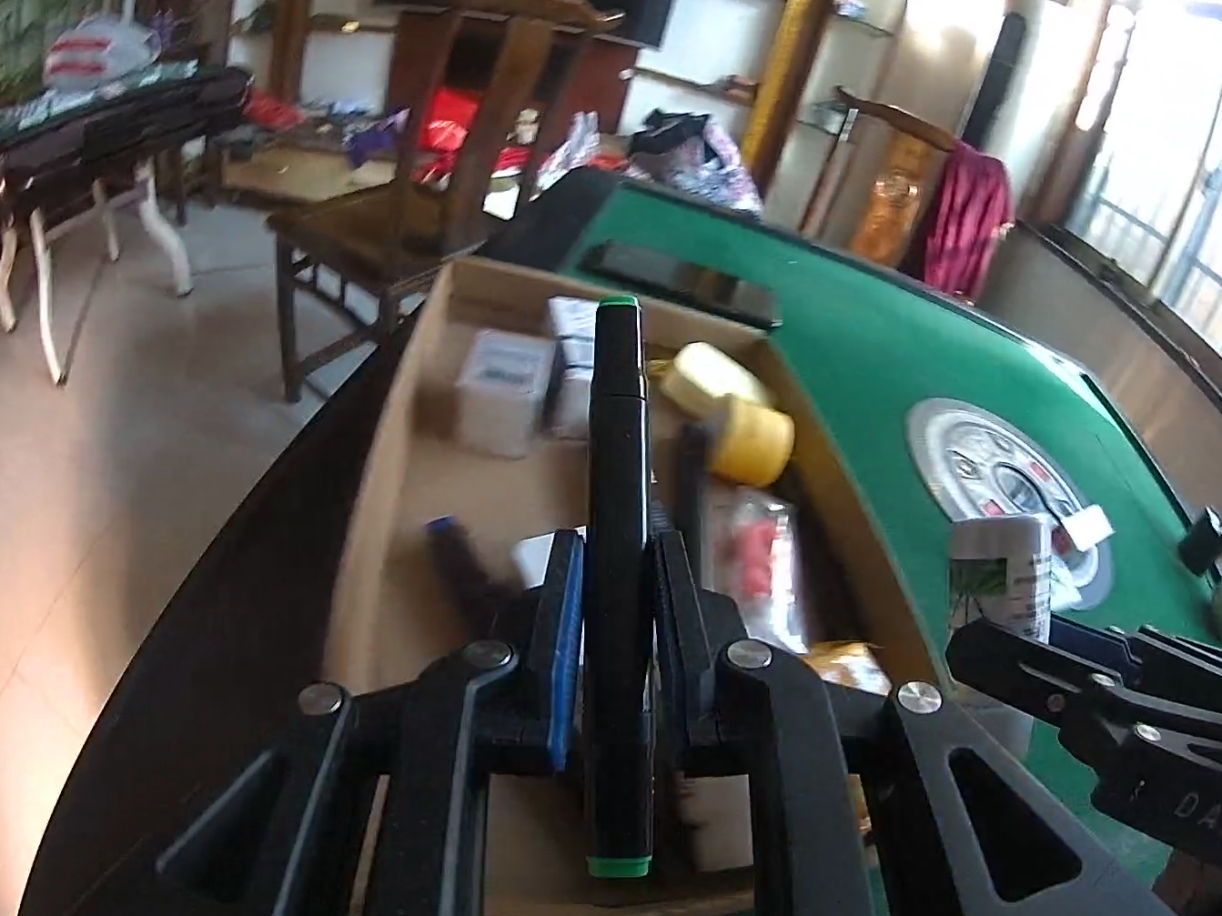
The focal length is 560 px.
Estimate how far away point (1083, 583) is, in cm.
26.1
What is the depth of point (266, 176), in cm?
188.5
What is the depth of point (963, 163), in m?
1.072
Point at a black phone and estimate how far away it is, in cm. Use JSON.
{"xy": [711, 290], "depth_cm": 45.4}
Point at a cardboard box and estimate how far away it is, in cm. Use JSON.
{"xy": [392, 623], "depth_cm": 16.6}
